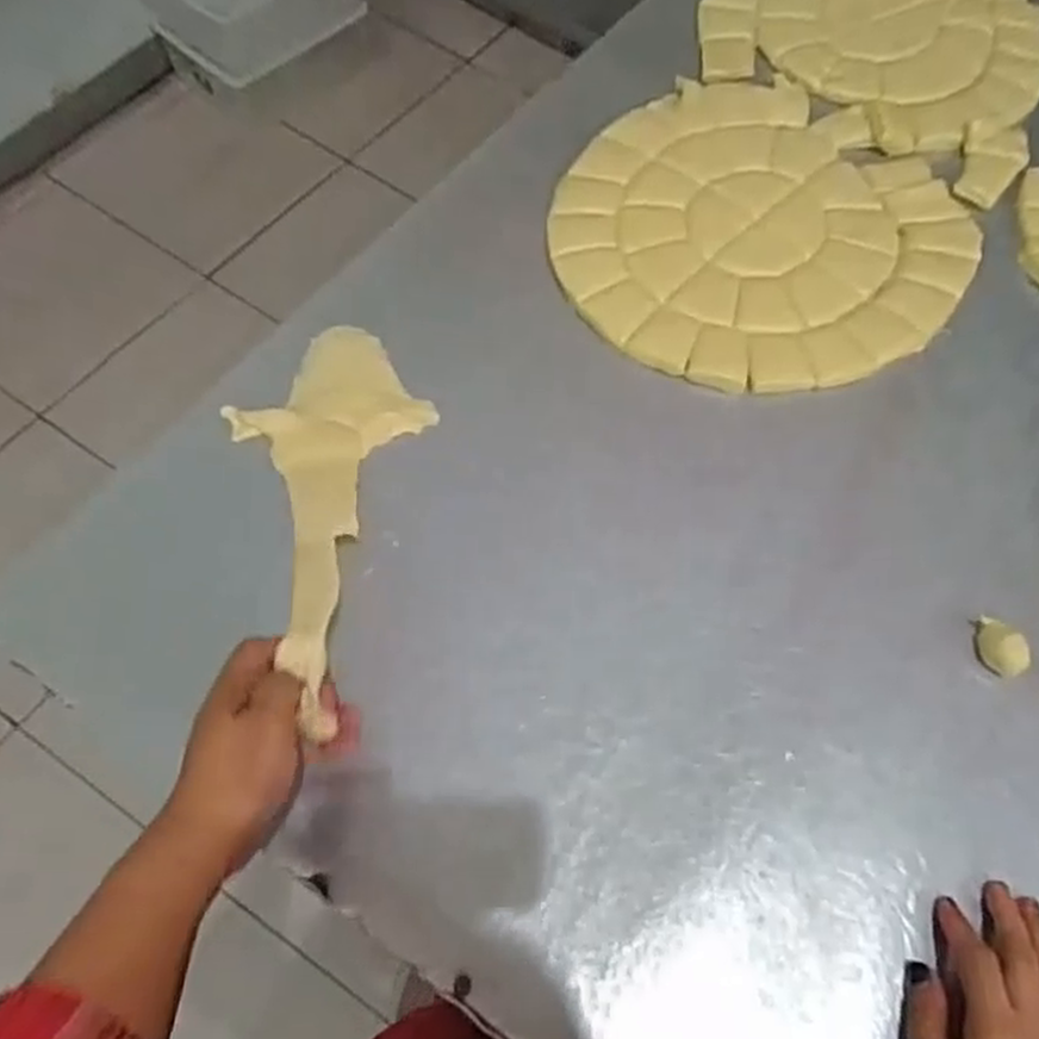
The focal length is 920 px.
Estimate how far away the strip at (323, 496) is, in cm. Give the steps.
Endpoints: (352, 327), (318, 745)
Real size ~ 26.4 cm
Size in the image = sqrt((352 - 318)**2 + (745 - 327)**2) = 419 px
Distance = focal length * real size / size in the image = 920 * 26.4 / 419 = 58.0 cm
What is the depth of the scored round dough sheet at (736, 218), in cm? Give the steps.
Endpoints: (545, 234), (982, 234)
Real size ~ 34.3 cm
Size in the image = 982 - 545 = 437 px
Distance = focal length * real size / size in the image = 920 * 34.3 / 437 = 72.2 cm
